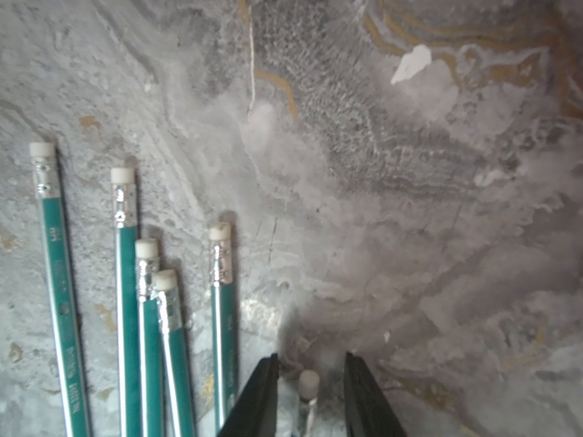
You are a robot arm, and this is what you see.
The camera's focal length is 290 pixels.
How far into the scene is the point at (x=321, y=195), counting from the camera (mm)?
92 mm
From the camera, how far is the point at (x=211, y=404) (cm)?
11.2 cm
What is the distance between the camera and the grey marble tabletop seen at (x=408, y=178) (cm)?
8.5 cm
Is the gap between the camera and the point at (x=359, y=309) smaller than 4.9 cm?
no
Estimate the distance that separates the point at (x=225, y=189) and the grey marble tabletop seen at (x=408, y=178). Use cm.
6.0 cm
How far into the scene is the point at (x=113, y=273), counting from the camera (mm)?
116 mm
